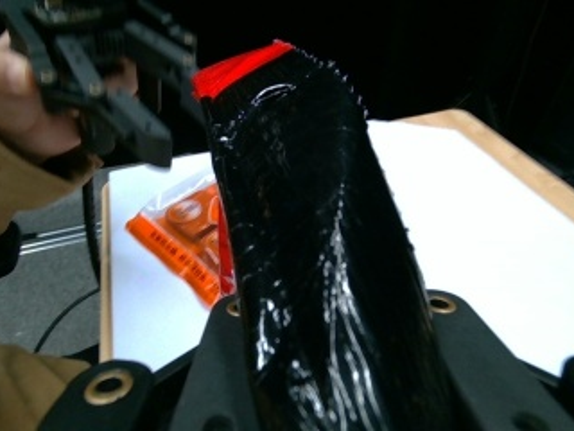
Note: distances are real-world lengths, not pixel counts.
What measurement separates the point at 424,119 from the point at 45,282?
46.93 inches

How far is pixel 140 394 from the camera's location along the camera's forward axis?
0.200 feet

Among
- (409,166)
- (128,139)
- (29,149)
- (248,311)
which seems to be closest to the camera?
(248,311)

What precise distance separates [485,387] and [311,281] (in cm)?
3.1

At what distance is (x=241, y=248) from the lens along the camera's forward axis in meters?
0.073

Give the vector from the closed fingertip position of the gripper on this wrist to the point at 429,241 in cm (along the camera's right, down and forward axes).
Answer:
(14.8, 2.2, 31.5)

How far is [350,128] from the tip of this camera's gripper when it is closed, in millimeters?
40

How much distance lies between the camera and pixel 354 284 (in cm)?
6.1

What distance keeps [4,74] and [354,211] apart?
0.838 ft

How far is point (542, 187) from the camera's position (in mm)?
507

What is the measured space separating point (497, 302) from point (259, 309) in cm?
37.4

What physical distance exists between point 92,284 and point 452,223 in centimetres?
112.2

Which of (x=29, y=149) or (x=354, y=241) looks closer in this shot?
(x=354, y=241)

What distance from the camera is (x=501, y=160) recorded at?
1.823ft

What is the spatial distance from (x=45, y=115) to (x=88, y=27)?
0.089 m

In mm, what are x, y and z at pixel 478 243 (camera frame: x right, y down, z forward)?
(208, 30, 425)

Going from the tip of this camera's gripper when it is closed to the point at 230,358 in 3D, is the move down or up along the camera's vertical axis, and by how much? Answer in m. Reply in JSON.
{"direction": "down", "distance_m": 0.019}

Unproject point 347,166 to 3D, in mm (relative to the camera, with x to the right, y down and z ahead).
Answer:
(12, -9, 75)

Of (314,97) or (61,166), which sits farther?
(61,166)

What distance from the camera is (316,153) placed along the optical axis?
0.079 metres

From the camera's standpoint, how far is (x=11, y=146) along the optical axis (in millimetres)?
279

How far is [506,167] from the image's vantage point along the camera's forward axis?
543 millimetres

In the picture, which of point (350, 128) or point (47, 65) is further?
point (47, 65)

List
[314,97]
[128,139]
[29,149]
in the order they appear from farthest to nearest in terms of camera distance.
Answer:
[29,149]
[128,139]
[314,97]

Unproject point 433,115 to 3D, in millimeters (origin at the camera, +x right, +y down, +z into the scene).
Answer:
(245, -167, 655)

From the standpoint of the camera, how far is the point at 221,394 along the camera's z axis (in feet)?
0.200

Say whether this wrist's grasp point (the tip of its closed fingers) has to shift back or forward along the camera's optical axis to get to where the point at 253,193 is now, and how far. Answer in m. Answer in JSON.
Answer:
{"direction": "back", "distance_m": 0.033}
